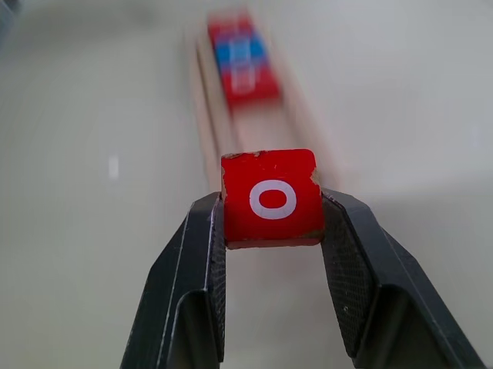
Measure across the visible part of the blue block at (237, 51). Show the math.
Actual size ≈ 3.1 cm
Endpoints: (216, 55), (264, 47)
Size in the image = sqrt((264 - 216)^2 + (55 - 47)^2) = 49 px
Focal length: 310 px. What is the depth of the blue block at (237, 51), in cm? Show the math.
Distance from the camera = focal length * actual size / size in the image = 310 * 3.1 / 49 = 19.6 cm
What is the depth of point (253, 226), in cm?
9.1
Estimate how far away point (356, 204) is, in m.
0.083
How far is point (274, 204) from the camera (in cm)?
9.4
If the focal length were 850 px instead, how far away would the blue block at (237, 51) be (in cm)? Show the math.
Distance from the camera = focal length * actual size / size in the image = 850 * 3.1 / 49 = 53.8 cm
